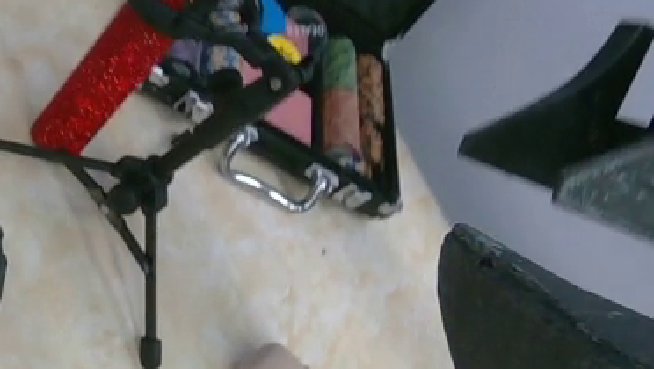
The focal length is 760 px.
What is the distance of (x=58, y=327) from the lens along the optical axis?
46.2cm

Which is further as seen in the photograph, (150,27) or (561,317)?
(150,27)

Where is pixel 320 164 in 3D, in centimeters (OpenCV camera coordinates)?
(-0.8, -1.8, 67.3)

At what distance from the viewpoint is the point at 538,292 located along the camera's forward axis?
11.1 centimetres

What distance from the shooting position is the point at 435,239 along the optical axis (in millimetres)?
837

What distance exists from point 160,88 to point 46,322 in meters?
0.210

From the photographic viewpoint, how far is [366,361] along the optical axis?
672 millimetres

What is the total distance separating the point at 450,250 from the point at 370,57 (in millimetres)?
680

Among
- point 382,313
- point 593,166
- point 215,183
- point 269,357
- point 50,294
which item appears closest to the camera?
point 593,166

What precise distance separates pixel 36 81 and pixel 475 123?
52.8 centimetres

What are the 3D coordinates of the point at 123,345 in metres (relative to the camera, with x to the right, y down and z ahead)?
(-0.135, 0.106, 0.494)

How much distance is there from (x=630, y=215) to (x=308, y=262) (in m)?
0.367

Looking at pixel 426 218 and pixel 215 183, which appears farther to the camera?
pixel 426 218

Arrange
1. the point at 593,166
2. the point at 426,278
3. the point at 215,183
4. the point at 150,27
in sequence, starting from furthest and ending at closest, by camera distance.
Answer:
the point at 426,278 > the point at 215,183 > the point at 150,27 > the point at 593,166

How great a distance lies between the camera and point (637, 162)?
0.326 meters

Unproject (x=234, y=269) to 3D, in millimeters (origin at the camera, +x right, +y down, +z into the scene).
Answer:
(-74, 67, 597)

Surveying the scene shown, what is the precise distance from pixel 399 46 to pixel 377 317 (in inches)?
14.02

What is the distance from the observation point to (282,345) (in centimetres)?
55.3

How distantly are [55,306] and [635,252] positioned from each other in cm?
61.5

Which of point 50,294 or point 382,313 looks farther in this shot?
point 382,313

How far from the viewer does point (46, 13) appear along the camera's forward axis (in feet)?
1.829

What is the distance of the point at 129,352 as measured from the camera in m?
0.495

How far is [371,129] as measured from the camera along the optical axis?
0.757 m
